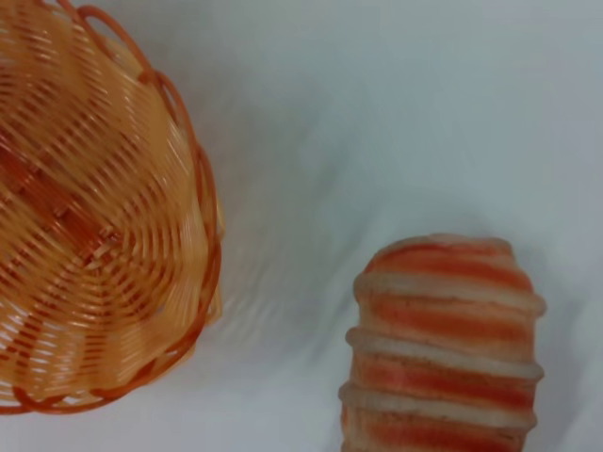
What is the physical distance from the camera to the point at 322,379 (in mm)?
213

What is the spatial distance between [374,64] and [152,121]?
9.0cm

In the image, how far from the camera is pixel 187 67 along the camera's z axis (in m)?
0.243

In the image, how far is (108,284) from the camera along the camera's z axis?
0.221m

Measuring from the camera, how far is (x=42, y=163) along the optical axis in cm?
23.3

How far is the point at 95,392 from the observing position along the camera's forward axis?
18.4cm

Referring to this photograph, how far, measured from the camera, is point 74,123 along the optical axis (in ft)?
0.764

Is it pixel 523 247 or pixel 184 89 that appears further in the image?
pixel 184 89

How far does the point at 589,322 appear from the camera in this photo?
20.2cm

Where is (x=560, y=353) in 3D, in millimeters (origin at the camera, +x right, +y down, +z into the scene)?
(88, 44, 202)

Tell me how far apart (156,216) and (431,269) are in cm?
10.9

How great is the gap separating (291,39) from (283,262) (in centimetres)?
9.3

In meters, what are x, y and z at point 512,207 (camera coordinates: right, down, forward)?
(0.076, -0.007, 0.213)

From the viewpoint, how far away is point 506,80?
22.1cm

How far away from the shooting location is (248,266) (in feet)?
0.739

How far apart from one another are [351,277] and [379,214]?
2.7 cm

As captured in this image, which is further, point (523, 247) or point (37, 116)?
point (37, 116)

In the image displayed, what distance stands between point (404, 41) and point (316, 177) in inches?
2.56

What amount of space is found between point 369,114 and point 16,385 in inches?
6.36

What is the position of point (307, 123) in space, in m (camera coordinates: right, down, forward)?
(0.000, -0.042, 0.231)
